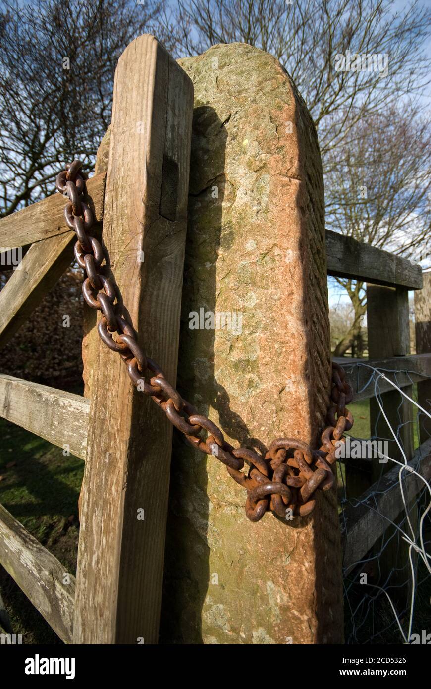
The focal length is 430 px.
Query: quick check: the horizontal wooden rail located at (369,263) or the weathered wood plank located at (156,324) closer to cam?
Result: The weathered wood plank.
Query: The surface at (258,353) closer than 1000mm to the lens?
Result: Yes.
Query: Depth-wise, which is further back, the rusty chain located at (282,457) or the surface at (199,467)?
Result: The surface at (199,467).
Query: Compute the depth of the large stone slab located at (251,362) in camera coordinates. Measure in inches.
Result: 23.8in.
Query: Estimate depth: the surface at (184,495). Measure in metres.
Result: 0.646m.
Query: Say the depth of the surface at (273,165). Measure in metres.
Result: 0.608m.
